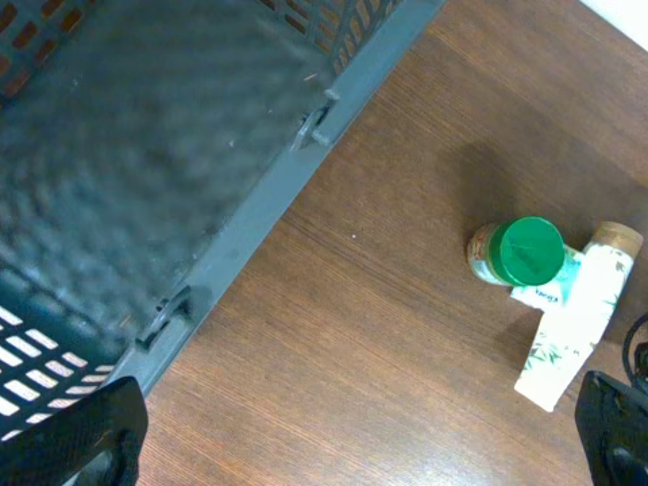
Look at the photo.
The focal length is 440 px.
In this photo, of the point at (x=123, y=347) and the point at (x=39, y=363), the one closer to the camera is the point at (x=39, y=363).
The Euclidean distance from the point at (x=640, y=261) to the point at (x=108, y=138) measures 23.3 in.
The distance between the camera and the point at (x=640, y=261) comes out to 19.1 in.
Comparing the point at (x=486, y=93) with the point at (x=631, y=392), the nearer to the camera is the point at (x=631, y=392).
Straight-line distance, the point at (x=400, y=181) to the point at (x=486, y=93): 5.8 in.
